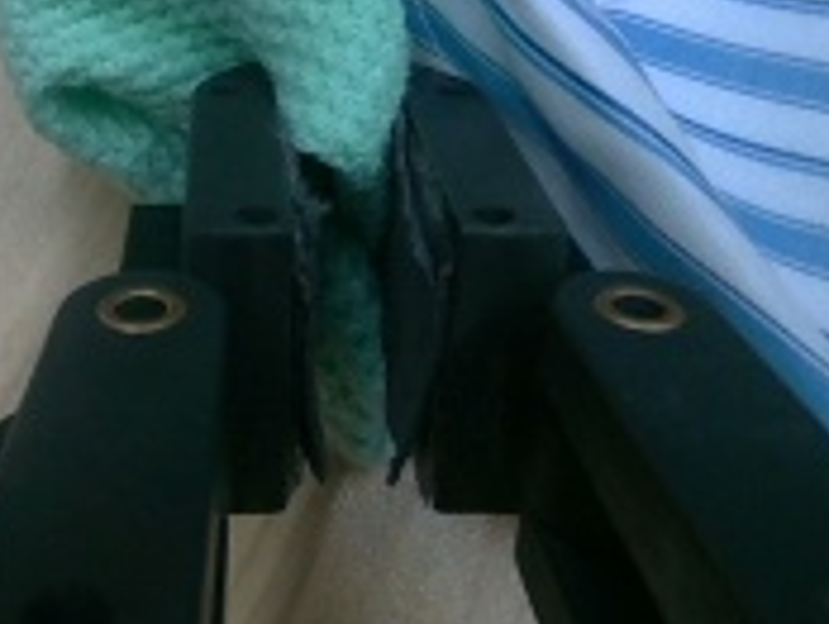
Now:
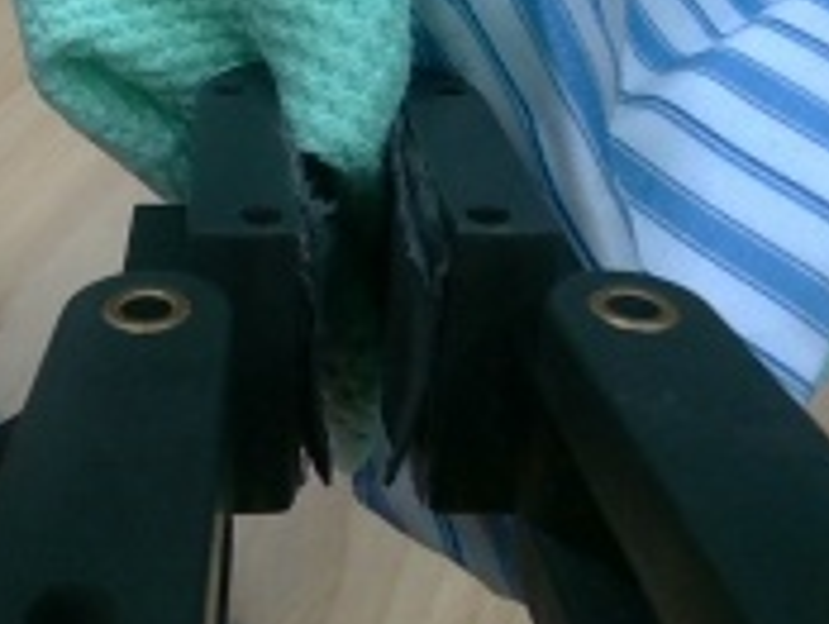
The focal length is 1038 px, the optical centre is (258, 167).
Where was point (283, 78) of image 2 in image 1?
moved
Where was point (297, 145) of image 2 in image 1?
moved
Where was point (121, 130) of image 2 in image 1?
moved
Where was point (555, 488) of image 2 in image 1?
on the gripper
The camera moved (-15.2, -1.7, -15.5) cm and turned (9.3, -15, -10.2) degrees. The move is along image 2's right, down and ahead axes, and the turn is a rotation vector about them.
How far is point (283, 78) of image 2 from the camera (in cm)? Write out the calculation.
In image 1: it moved, so can't triangulate
Estimated depth ≈ 9.9 cm
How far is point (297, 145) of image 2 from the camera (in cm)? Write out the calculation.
In image 1: it moved, so can't triangulate
Estimated depth ≈ 9.6 cm
